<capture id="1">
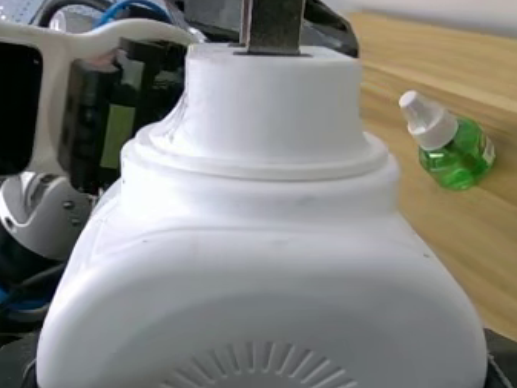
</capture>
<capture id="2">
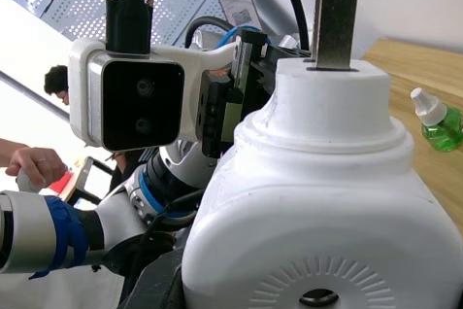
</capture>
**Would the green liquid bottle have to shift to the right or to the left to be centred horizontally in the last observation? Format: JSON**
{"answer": "left"}

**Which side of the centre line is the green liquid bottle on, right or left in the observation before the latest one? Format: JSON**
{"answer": "right"}

